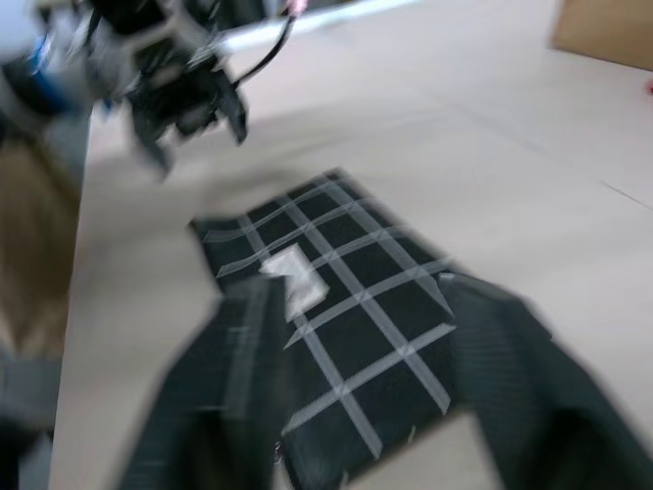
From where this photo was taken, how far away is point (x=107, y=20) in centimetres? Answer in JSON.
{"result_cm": 27.1}
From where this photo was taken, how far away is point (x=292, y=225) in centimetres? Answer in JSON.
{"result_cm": 30.5}
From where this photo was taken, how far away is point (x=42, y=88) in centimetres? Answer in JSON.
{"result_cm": 32.0}
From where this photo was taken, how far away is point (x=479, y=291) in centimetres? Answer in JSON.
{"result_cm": 8.4}
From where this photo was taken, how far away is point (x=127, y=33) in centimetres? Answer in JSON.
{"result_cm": 26.5}
